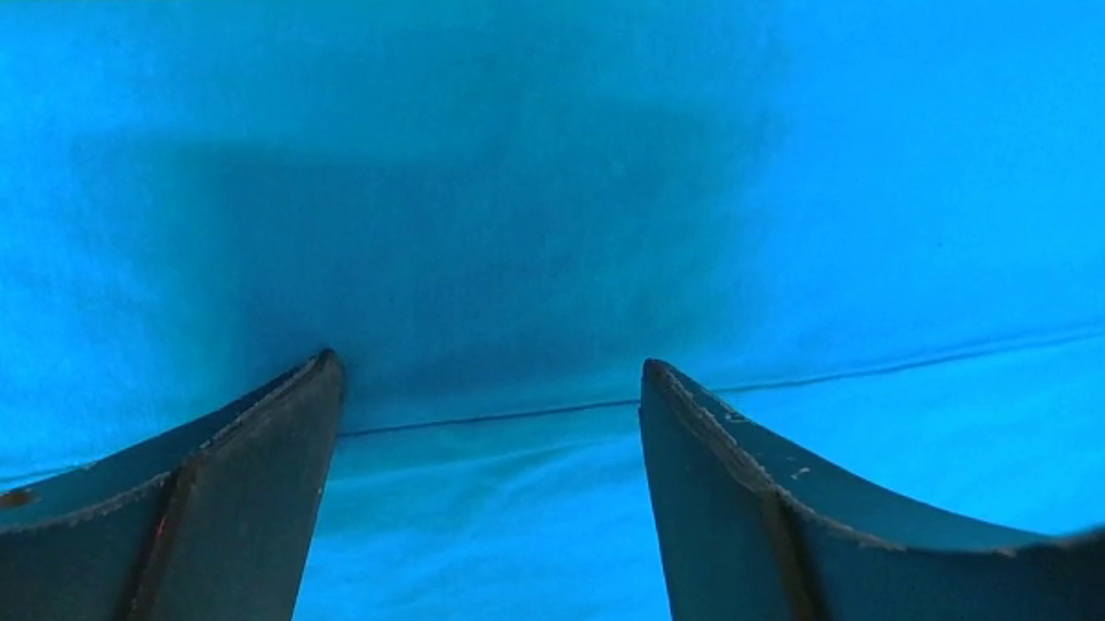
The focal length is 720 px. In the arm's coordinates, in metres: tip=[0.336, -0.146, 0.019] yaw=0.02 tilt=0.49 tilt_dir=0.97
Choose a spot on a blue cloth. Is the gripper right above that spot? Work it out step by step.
Blue cloth: at (813, 188)
Going straight down, the gripper lands at: (472, 345)
Error right in the image ≈ 0.078 m
Error up in the image ≈ 0.030 m
Image right, in the arm's axes = (cos(yaw), sin(yaw)) = (cos(0.02), sin(0.02)) = (1.000, 0.020)
Image up, in the arm's axes = (-sin(yaw), cos(yaw)) = (-0.020, 1.000)
Move = error right × image right + error up × image up = 0.078 × (1.000, 0.020) + 0.030 × (-0.020, 1.000) = (0.077, 0.032) m
New position = tip + move = (0.336, -0.146) + (0.077, 0.032) = (0.413, -0.114) m
Distance to move = √(0.077² + 0.032²) = 0.083 m
Lined up (within 0.02 m)? 0.083 ≥ 0.02, so no
